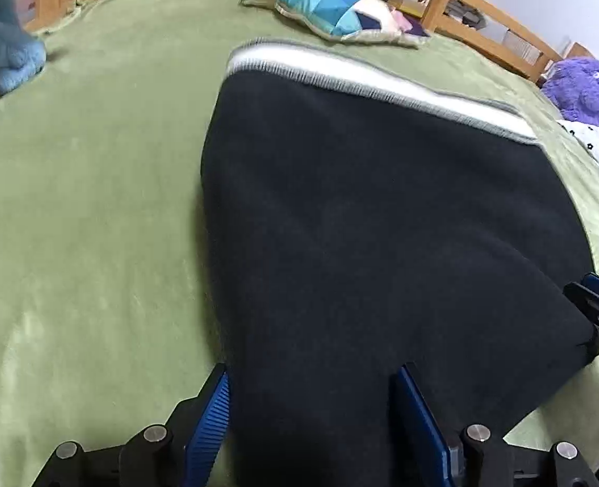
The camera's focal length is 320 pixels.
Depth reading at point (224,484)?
0.103 m
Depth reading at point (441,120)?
0.226 m
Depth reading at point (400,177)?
0.189 m
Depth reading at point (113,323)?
0.138 m
